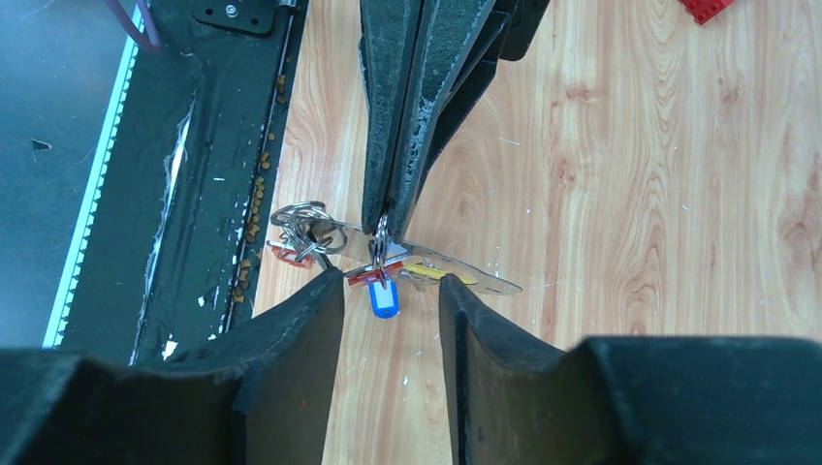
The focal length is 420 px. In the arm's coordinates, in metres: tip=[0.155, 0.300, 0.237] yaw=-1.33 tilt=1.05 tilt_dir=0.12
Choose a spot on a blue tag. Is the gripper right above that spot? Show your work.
Blue tag: pixel (386, 302)
Going straight down, the gripper lands at: (352, 291)
Error right in the picture ≈ 0.027 m
Error up in the picture ≈ -0.010 m
Picture right, in the arm's axes = (cos(yaw), sin(yaw)) = (cos(-1.33), sin(-1.33)) = (0.238, -0.971)
Picture up, in the arm's axes = (-sin(yaw), cos(yaw)) = (0.971, 0.238)
Move = error right × picture right + error up × picture up = 0.027 × (0.238, -0.971) + (-0.010) × (0.971, 0.238) = (-0.003, -0.029) m
Goal = tip + move = (0.155, 0.300) + (-0.003, -0.029) = (0.152, 0.271) m
Length of the move = √((-0.003)² + (-0.029)²) = 0.029 m
Lined up (within 0.02 m)? 0.029 ≥ 0.02, so no
